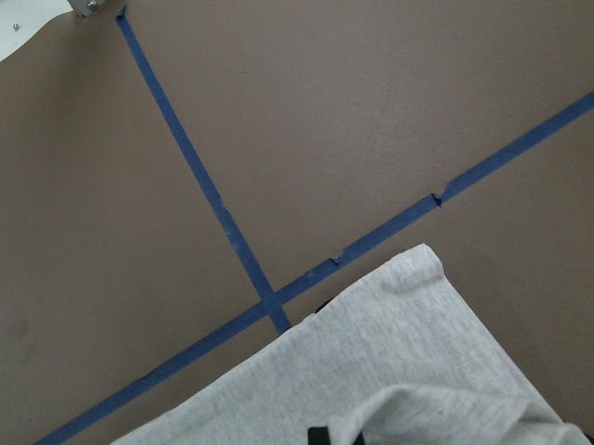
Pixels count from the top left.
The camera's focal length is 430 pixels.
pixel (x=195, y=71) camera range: 382 millimetres
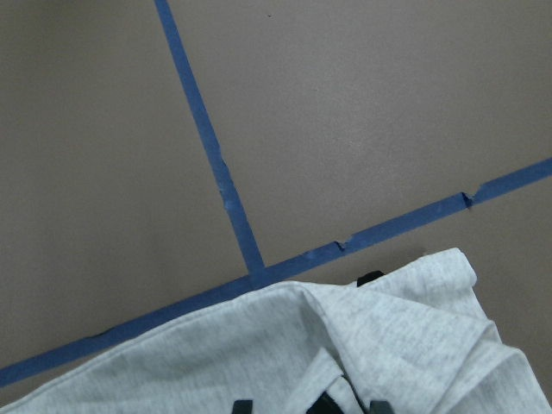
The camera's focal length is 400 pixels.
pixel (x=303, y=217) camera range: 238 millimetres
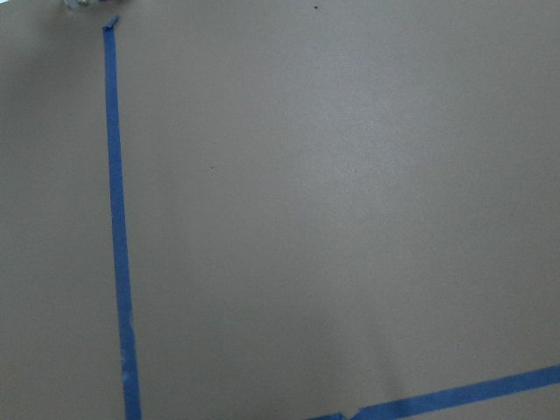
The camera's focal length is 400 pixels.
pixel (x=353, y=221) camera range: 289 millimetres
